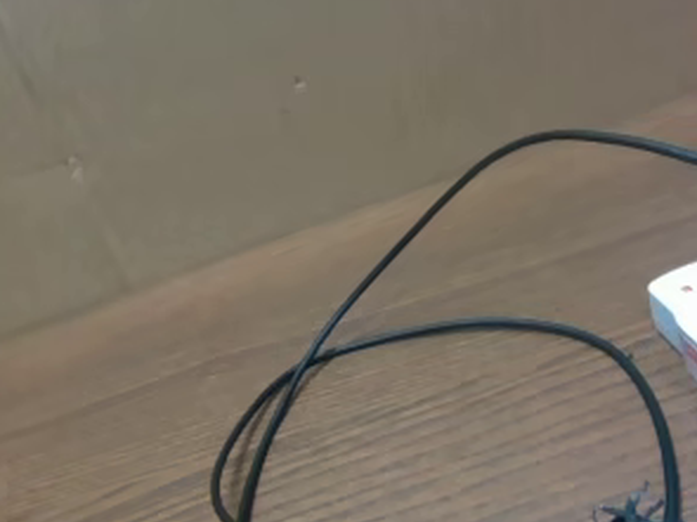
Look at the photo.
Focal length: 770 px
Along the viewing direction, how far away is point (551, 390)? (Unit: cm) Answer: Roughly 38.4 cm from the viewpoint.
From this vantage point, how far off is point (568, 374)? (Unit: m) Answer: Around 0.390 m.
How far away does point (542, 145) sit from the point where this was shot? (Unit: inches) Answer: It's 24.6 in away.
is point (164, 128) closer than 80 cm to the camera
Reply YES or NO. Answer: YES.
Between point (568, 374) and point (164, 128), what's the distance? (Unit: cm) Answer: I'd say 35.9 cm.
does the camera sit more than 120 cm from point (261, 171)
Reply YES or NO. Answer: NO.
